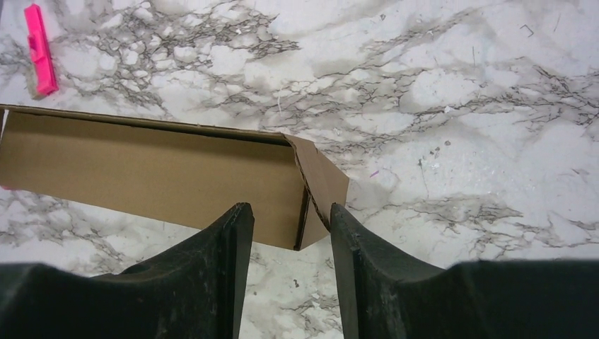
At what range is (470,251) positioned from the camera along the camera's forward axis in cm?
31.4

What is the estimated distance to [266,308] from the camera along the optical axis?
36.2 centimetres

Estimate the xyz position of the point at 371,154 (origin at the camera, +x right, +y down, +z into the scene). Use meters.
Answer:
(0.082, -0.017, 0.349)

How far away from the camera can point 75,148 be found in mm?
227

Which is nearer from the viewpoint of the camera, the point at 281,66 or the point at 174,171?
the point at 174,171

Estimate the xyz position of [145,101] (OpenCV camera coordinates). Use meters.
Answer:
(-0.219, -0.096, 0.435)

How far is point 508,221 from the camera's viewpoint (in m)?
0.307

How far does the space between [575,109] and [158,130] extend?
1.261ft

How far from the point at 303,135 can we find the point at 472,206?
0.200 meters

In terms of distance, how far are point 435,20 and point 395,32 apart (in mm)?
44

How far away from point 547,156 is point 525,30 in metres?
0.136

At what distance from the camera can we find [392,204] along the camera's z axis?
0.338 meters

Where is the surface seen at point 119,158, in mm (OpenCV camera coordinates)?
(-127, -7, 216)

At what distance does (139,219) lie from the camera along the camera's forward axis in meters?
0.419

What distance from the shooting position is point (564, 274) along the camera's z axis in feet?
0.105

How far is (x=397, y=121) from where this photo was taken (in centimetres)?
34.5

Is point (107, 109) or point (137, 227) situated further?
point (107, 109)

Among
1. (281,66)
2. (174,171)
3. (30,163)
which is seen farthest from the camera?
(281,66)

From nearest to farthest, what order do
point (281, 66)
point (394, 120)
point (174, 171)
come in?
1. point (174, 171)
2. point (394, 120)
3. point (281, 66)

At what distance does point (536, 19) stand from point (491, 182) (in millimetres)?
179

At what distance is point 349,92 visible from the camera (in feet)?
1.187

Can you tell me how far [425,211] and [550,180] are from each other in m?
0.123

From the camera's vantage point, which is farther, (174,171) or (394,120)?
(394,120)
